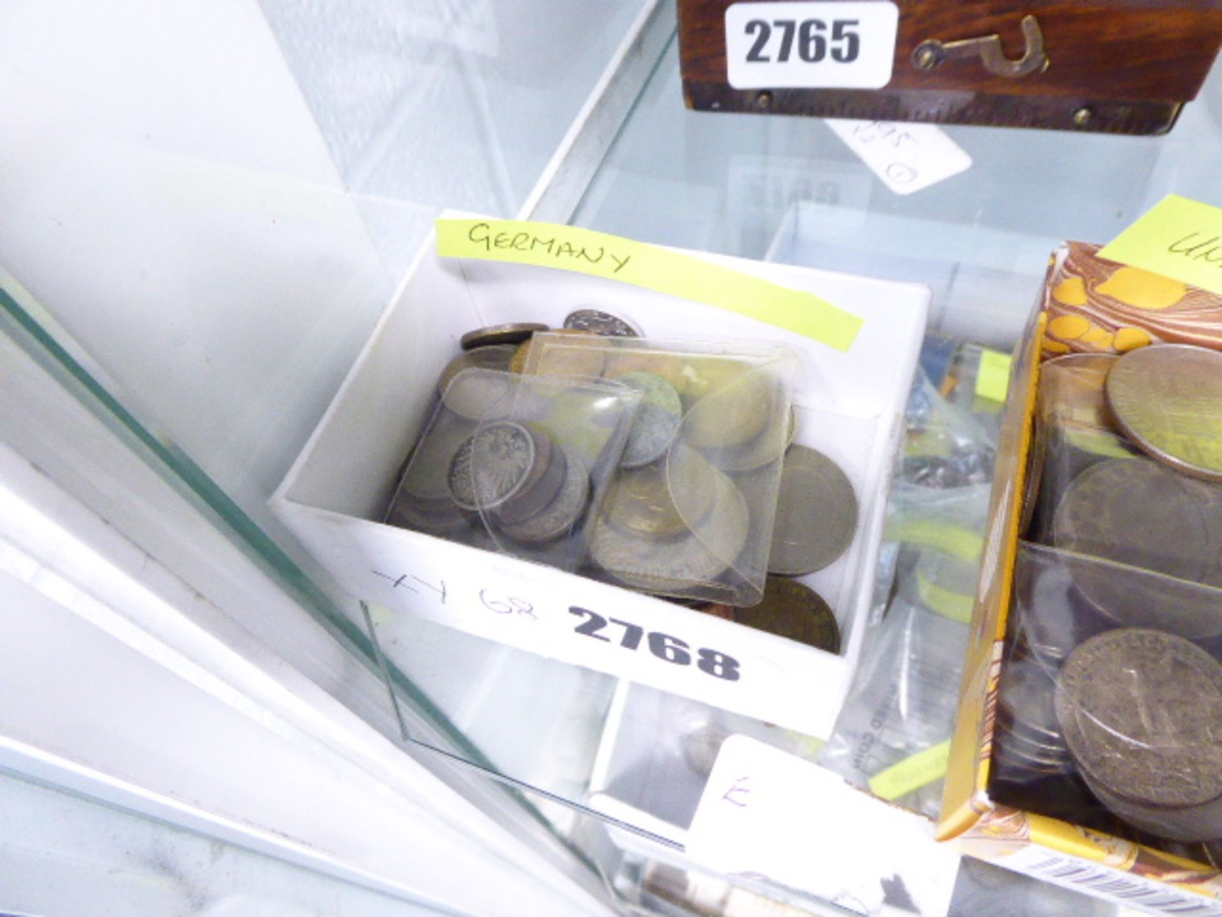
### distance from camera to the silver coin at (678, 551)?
About 19.5 cm.

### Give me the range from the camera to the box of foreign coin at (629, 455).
About 20.6 cm.

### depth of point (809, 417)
About 22.8 cm.

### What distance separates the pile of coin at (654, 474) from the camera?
About 20.5 cm.

